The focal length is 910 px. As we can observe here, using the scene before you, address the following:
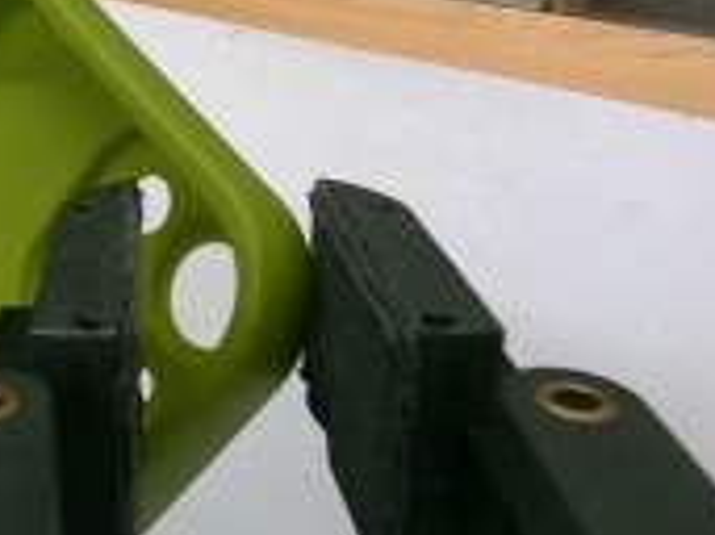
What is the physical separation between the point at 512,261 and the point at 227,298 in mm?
98

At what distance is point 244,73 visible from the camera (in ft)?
1.403

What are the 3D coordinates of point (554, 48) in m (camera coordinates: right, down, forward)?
(0.093, -0.107, 0.467)

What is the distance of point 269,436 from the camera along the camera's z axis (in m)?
0.277

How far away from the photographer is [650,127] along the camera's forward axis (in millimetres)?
382

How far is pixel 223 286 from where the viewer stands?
1.061 feet

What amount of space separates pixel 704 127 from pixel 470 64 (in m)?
0.119

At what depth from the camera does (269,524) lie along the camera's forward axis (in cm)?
25.5

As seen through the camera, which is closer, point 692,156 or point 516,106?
point 692,156

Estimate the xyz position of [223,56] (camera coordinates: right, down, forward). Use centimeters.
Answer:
(-6.5, -10.4, 44.0)

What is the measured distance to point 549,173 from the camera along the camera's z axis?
364 millimetres

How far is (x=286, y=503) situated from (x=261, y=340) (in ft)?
0.581

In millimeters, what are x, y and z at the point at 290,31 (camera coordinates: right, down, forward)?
(-37, -129, 495)

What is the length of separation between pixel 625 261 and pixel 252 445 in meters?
0.141

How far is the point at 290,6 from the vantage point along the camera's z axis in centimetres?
51.6

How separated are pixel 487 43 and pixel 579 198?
0.148 metres

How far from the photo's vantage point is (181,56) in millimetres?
442

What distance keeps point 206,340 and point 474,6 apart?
278 millimetres

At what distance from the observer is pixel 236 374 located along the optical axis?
94 mm
